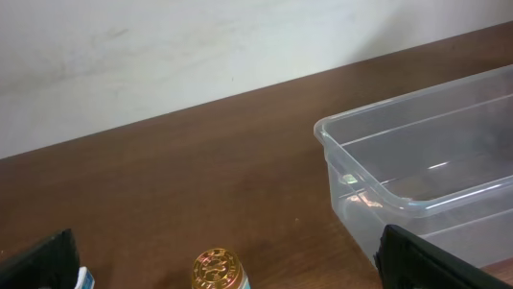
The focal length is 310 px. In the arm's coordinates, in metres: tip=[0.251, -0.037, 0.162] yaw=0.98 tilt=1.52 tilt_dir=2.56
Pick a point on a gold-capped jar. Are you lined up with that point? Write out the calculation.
Gold-capped jar: pixel (219, 278)
Going straight down, the gripper lands: below the picture
Error right in the picture ≈ -0.030 m
Error up in the picture ≈ 0.076 m
Picture right, in the arm's axes = (cos(yaw), sin(yaw)) = (cos(0.98), sin(0.98)) = (0.557, 0.830)
Picture up, in the arm's axes = (-sin(yaw), cos(yaw)) = (-0.830, 0.557)
Move = error right * picture right + error up * picture up = -0.030 * (0.557, 0.830) + 0.076 * (-0.830, 0.557) = (-0.080, 0.017) m
New position = tip + move = (0.251, -0.037) + (-0.080, 0.017) = (0.171, -0.020) m
Distance to move = sqrt((-0.080)^2 + 0.017^2) = 0.082 m
Lined up (within 0.02 m)? 0.082 >= 0.02, so no
